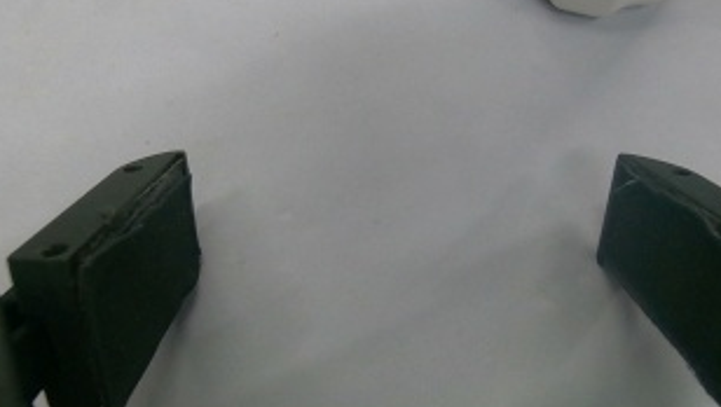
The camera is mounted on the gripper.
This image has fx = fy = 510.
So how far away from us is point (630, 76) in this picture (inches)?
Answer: 4.7 inches
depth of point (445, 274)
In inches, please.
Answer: 4.0 inches
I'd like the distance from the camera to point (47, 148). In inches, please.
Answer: 4.4 inches
